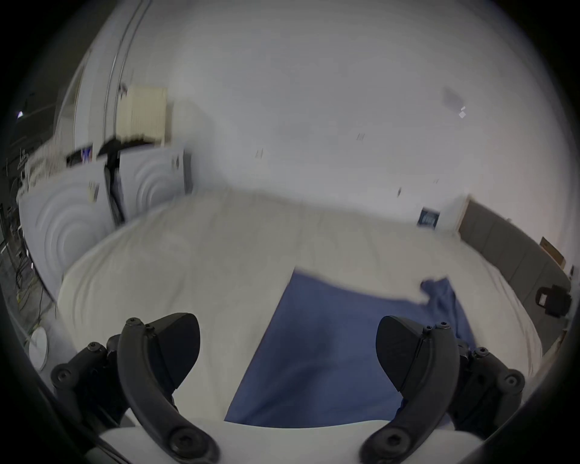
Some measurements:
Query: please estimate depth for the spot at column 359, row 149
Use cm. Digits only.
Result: 94.1
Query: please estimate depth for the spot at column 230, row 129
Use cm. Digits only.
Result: 103.9
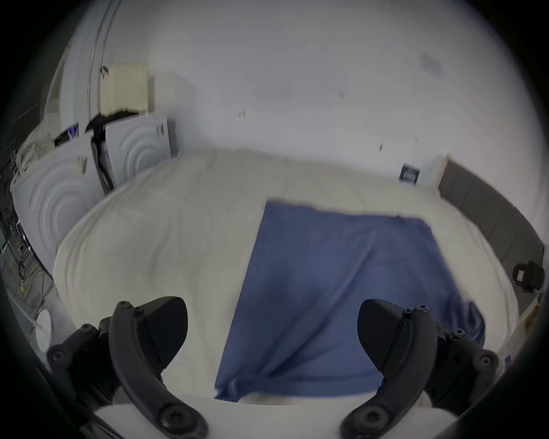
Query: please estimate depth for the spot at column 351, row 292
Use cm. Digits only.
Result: 27.8
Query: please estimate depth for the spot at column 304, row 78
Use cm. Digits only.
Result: 75.6
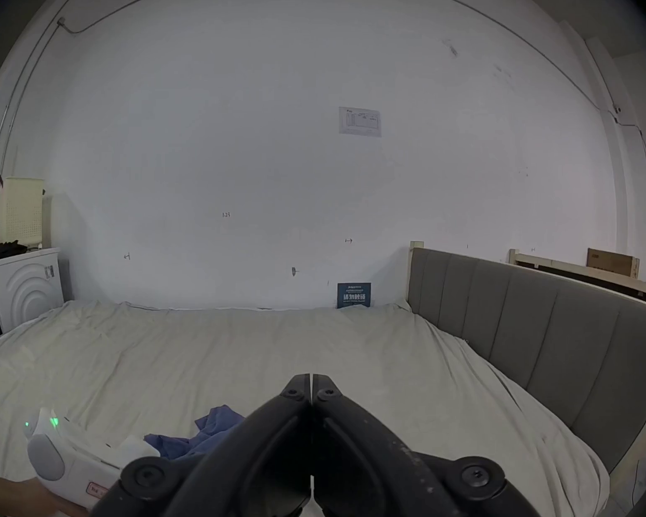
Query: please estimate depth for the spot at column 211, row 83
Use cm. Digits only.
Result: 99.9
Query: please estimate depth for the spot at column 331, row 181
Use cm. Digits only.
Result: 114.5
